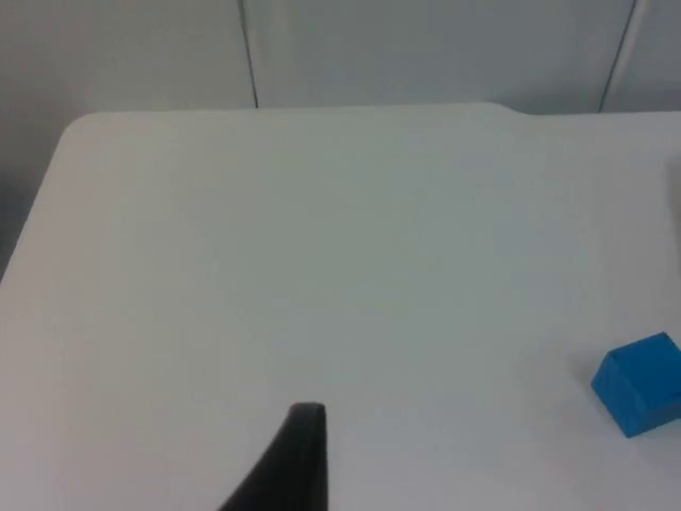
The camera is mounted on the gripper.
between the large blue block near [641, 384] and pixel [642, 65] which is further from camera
pixel [642, 65]

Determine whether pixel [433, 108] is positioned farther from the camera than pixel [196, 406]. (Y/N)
Y

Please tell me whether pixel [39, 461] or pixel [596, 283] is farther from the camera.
pixel [596, 283]

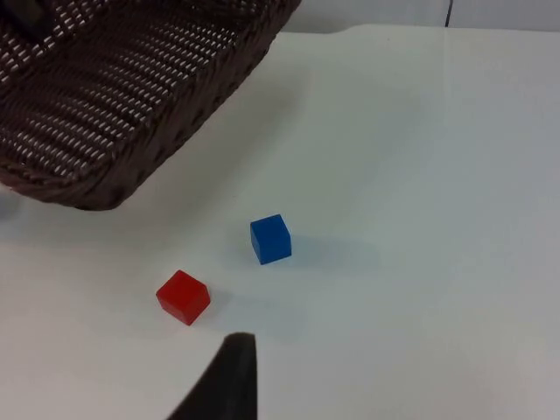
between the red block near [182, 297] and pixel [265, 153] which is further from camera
pixel [265, 153]

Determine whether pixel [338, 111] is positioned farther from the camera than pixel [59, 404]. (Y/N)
Y

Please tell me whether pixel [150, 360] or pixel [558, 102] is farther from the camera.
pixel [558, 102]

